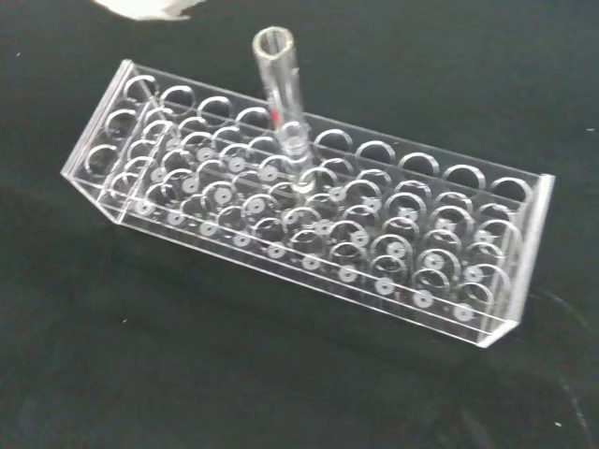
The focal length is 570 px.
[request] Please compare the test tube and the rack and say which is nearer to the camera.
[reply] test tube
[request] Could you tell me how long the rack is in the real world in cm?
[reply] 24.9
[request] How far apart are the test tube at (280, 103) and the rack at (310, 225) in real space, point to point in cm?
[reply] 11.4
